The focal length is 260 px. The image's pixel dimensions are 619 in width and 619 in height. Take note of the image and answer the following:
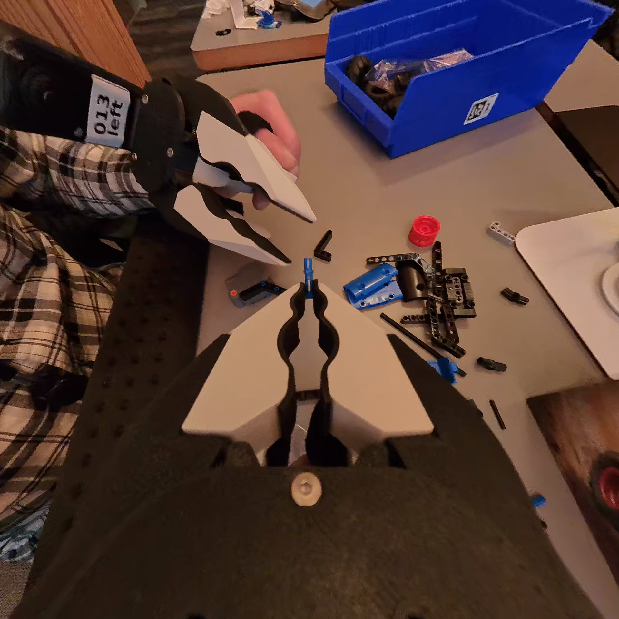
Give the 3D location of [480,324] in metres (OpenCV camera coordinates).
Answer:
(0.174, 0.015, 0.264)

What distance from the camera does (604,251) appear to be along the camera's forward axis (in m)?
0.284

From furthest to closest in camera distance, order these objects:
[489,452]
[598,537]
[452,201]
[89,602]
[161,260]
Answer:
[452,201] → [161,260] → [598,537] → [489,452] → [89,602]

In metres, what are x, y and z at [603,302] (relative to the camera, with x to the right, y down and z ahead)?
(0.294, -0.007, 0.259)

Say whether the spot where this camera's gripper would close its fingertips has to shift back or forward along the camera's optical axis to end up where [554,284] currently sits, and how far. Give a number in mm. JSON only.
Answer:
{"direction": "forward", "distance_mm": 120}

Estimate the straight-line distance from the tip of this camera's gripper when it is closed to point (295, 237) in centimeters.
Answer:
20.0

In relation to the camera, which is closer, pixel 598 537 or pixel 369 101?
pixel 598 537

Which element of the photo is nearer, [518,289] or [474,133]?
[518,289]

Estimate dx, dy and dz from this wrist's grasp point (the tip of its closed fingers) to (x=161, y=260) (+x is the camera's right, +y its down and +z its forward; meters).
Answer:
(-0.178, -0.043, 0.158)

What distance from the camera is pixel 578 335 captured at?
0.251 metres

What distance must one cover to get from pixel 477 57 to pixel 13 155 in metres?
0.532

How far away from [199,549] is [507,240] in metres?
0.374

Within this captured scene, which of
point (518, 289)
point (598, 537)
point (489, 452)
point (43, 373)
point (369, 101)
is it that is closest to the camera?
point (489, 452)

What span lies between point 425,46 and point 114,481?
66.8 centimetres

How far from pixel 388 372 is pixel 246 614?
0.059 metres

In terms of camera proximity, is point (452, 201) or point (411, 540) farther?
point (452, 201)

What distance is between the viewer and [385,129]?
339mm

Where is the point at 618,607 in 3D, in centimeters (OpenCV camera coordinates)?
(20.4, 19.7, 17.2)

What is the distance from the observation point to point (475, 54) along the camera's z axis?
0.465 m

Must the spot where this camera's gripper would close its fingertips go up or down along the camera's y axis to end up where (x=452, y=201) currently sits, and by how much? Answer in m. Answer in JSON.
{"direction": "up", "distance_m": 0.126}

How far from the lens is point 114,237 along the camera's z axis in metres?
0.491

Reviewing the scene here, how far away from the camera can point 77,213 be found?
1.193 feet

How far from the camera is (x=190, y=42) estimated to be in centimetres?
247.7

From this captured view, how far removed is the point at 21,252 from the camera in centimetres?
25.9

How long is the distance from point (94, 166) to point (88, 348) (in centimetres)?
20.6

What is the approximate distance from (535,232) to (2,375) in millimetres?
548

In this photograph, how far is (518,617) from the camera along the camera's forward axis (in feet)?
0.120
